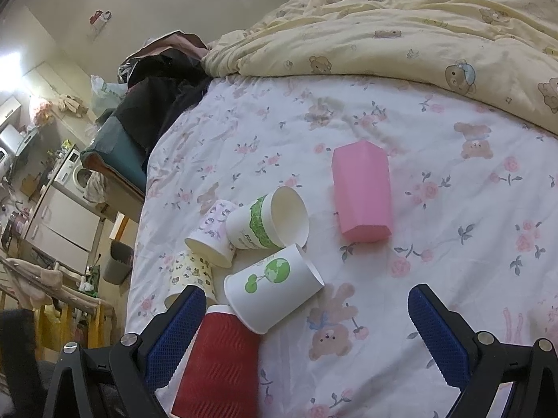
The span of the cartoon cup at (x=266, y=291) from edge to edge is 5.6 centimeters.
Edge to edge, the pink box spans 5.9 centimeters.
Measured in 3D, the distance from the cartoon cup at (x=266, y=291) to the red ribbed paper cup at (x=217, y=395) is 10.7 centimeters.
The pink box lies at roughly 23.9 centimeters from the camera.
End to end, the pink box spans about 10.5 centimeters.
